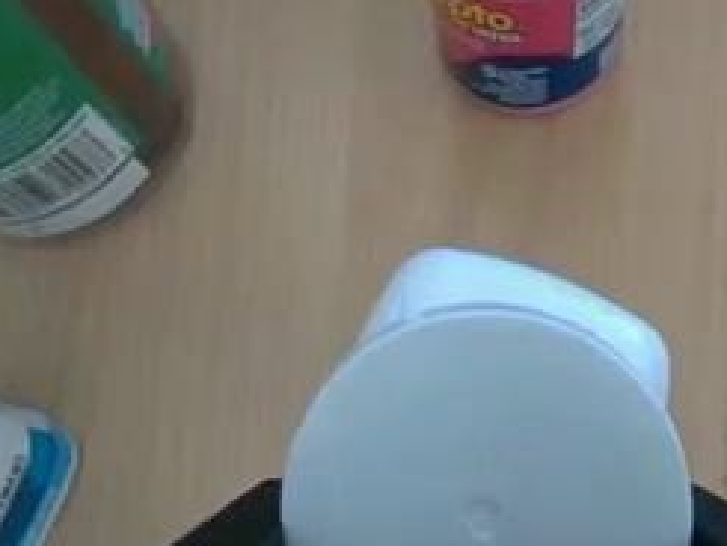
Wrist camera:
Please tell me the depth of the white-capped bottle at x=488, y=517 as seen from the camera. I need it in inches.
3.4
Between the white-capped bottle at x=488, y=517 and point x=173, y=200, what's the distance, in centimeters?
14.5
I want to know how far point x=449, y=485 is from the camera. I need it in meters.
0.088
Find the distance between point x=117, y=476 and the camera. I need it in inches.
7.9
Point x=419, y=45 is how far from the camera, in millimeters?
215
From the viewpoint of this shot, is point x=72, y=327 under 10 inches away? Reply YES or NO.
YES
